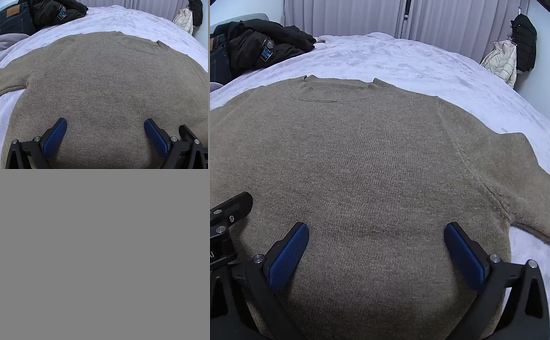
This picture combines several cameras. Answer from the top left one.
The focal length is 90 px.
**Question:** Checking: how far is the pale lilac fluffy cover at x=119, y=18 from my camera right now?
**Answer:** I'd estimate 40.4 centimetres.

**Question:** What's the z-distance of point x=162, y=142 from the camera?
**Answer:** Somewhere near 5.6 centimetres.

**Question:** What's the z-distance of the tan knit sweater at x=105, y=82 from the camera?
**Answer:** The camera is 13.0 centimetres from the tan knit sweater at x=105, y=82.

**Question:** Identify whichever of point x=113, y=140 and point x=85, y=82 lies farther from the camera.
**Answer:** I'd go with point x=85, y=82.

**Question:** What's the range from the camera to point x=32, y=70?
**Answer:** The depth is 13.9 centimetres.

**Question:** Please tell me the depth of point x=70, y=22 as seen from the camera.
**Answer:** About 38.8 centimetres from the camera.

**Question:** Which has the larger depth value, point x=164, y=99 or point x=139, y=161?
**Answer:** Farther: point x=164, y=99

